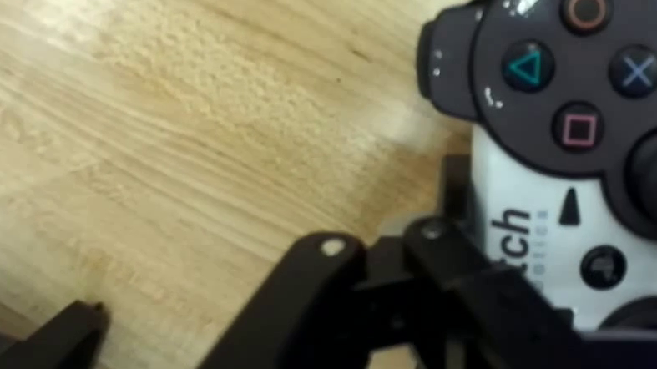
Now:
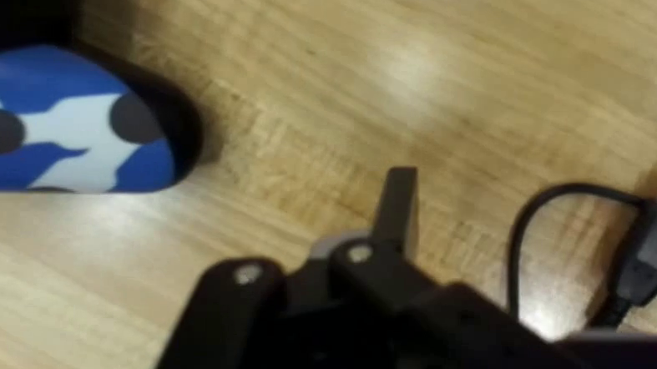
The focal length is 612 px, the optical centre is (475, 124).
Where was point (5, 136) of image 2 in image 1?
out of view
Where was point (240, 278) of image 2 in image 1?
on the gripper
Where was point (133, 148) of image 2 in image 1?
out of view
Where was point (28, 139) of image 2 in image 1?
out of view
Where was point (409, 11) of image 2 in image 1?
out of view
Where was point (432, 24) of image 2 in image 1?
out of view
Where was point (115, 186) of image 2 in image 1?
out of view
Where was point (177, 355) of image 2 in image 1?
on the gripper
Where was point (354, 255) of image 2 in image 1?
on the gripper
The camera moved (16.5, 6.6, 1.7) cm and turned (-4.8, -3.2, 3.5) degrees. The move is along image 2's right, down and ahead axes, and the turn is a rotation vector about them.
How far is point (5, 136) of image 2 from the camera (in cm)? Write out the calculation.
In image 1: out of view, so can't triangulate
Depth by eye ≈ 14.1 cm
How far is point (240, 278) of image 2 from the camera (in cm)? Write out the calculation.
In image 1: it moves with the camera, so can't triangulate
Depth by eye ≈ 10.2 cm
